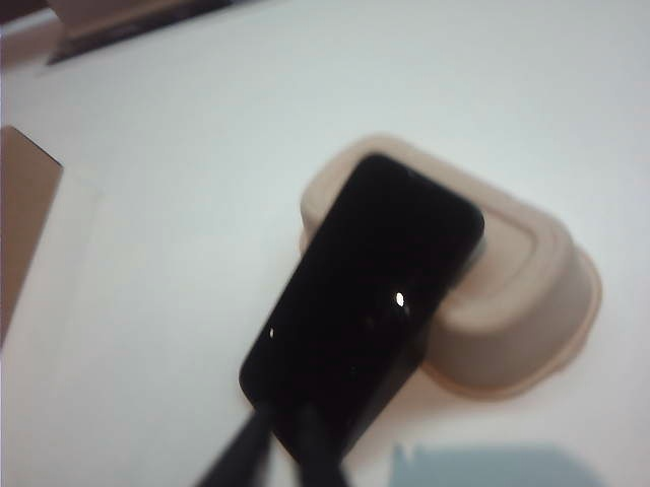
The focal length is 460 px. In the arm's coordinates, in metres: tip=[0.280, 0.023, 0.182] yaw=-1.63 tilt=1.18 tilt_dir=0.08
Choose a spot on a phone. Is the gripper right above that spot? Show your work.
Phone: at (341, 340)
Spot straight below the gripper: below the picture
Gap right in the picture: about -0.026 m
Gap up in the picture: about 0.071 m
Picture right, in the arm's axes = (cos(yaw), sin(yaw)) = (cos(-1.63), sin(-1.63)) = (-0.059, -0.998)
Picture up, in the arm's axes = (-sin(yaw), cos(yaw)) = (0.998, -0.059)
Move = gap right * picture right + gap up * picture up = -0.026 * (-0.059, -0.998) + 0.071 * (0.998, -0.059) = (0.072, 0.022) m
New position = tip + move = (0.280, 0.023) + (0.072, 0.022) = (0.352, 0.045) m
Length of the move = sqrt(0.072^2 + 0.022^2) = 0.075 m
Lined up (within 0.02 m)? 0.075 >= 0.02, so no
